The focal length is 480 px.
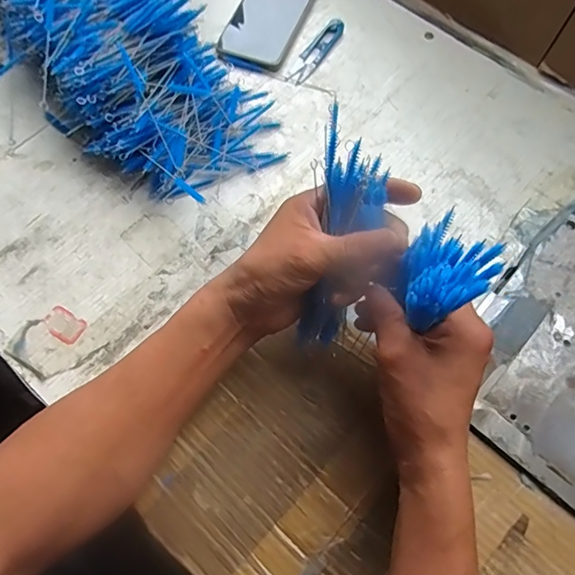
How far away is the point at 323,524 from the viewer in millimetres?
352

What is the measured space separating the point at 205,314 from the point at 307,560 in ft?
0.62

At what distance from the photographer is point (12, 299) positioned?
16.76 inches

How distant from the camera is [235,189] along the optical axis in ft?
1.56

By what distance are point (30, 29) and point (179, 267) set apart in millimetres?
291

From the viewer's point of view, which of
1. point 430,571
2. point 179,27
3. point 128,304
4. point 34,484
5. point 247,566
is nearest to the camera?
point 430,571

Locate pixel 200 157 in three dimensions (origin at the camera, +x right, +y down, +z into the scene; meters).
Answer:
(-0.084, -0.125, 0.466)

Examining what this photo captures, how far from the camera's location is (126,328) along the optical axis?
41.7 cm

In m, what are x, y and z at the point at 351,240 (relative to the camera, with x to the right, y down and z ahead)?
(0.043, -0.032, 0.321)

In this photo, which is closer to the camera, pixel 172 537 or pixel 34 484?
pixel 34 484

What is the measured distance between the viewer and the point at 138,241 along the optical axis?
0.45m

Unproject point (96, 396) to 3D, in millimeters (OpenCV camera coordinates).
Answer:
(-132, 76, 333)

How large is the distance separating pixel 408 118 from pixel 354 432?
339mm

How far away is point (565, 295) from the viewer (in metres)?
0.42

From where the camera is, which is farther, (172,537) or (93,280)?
(93,280)

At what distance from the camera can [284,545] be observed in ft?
1.14

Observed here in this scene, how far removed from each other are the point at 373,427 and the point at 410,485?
8.0 cm

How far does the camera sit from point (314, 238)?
1.058 ft

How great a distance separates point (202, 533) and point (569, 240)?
40.2 centimetres

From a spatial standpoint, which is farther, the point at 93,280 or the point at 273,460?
the point at 93,280

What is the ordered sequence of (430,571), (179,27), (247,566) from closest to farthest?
(430,571) < (247,566) < (179,27)

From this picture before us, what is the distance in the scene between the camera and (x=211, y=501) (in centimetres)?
36.0

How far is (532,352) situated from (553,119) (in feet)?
0.91
